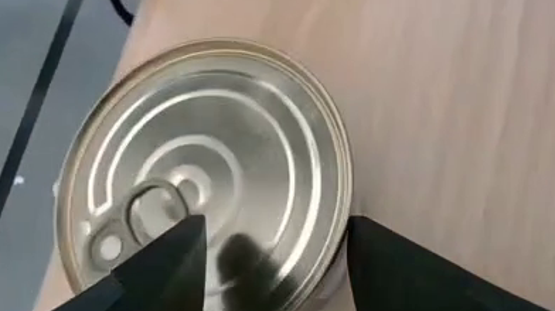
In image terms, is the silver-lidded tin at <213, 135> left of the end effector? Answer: Yes.
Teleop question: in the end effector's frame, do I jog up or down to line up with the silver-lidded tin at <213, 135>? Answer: Up.
